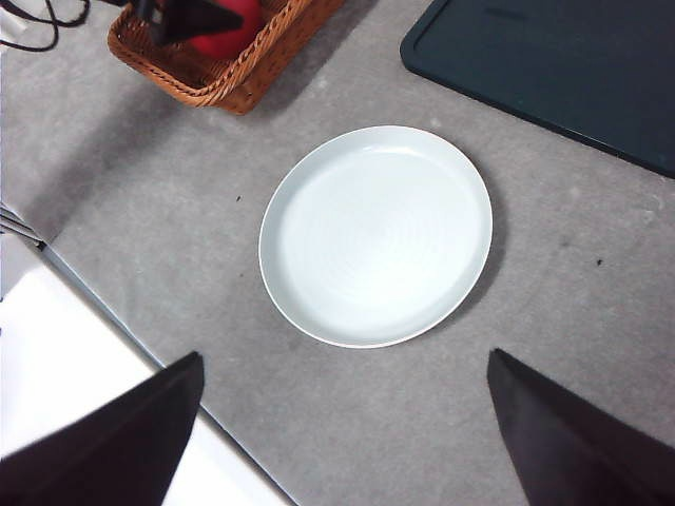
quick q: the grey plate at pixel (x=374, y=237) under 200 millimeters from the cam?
no

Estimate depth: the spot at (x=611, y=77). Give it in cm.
I'd estimate 36.5 centimeters.

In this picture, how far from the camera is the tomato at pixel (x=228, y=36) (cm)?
Estimated at 45.5 centimeters.

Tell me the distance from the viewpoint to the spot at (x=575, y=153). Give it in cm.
Maybe 35.7 centimeters.

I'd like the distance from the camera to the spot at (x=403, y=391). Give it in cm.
I'd estimate 33.4 centimeters.

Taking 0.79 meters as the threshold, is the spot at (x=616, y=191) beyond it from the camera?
no

